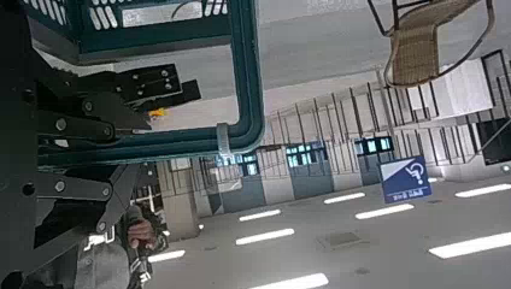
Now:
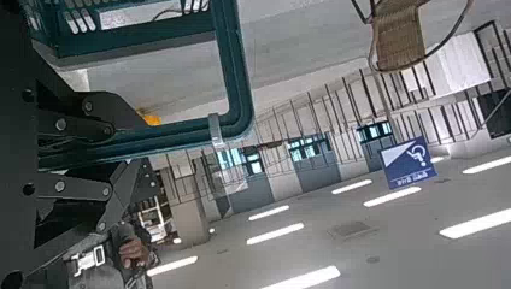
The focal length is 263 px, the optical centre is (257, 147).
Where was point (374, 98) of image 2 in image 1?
[378, 112]
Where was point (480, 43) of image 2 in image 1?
[486, 71]
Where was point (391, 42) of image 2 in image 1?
[407, 57]
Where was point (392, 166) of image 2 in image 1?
[389, 181]
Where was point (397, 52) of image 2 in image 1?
[412, 67]
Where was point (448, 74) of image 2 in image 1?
[453, 97]
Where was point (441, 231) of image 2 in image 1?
[431, 250]
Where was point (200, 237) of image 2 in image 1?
[189, 232]
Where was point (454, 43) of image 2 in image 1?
[462, 68]
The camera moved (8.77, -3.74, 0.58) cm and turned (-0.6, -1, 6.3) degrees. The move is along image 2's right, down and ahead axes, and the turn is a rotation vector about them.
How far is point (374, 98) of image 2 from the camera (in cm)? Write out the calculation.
In image 1: (378, 112)
Lens distortion: small
Without the rotation = (378, 112) rotated by (0.6, 1, -6.3) degrees = (379, 95)
Parallax in x = 379 − 374 = 5 px, too small to triangulate
Estimated depth ≈ 466.3 cm
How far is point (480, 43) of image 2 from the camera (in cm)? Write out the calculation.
In image 1: (486, 71)
Lens distortion: small
Without the rotation = (486, 71) rotated by (0.6, 1, -6.3) degrees = (485, 41)
Parallax in x = 485 − 480 = 5 px, too small to triangulate
Estimated depth ≈ 427.8 cm
